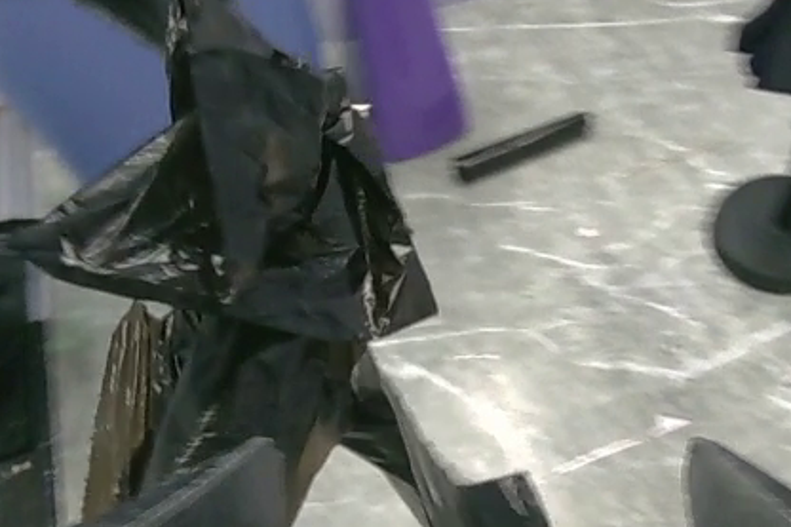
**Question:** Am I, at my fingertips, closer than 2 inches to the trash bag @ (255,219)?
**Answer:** no

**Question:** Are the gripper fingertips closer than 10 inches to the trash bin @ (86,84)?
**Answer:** no

